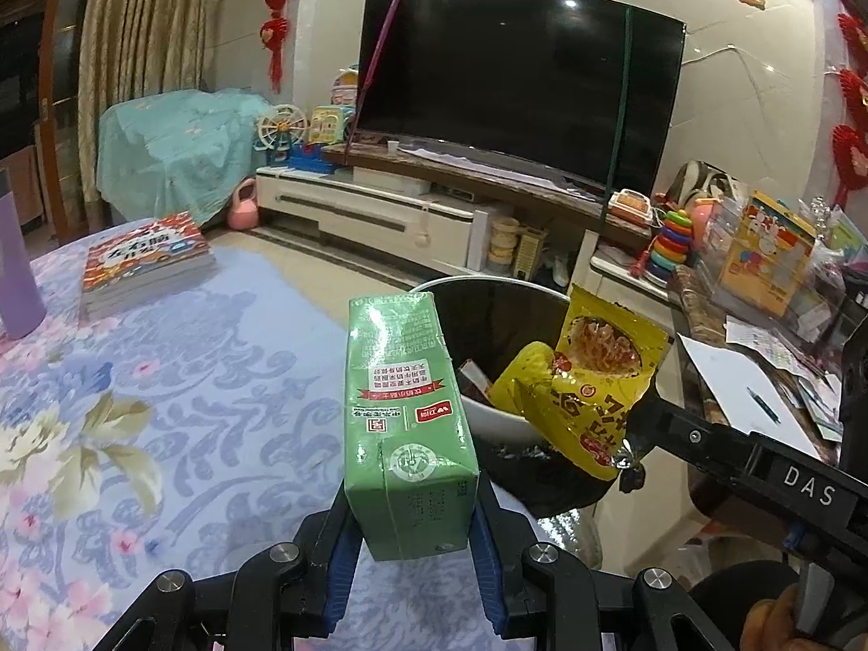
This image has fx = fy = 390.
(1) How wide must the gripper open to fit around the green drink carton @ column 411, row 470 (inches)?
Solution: 1.2 in
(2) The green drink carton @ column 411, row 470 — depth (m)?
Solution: 0.086 m
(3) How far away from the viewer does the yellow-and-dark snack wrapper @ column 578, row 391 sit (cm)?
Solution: 13.9 cm
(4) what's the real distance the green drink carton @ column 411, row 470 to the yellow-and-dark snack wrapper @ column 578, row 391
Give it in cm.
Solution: 8.5 cm
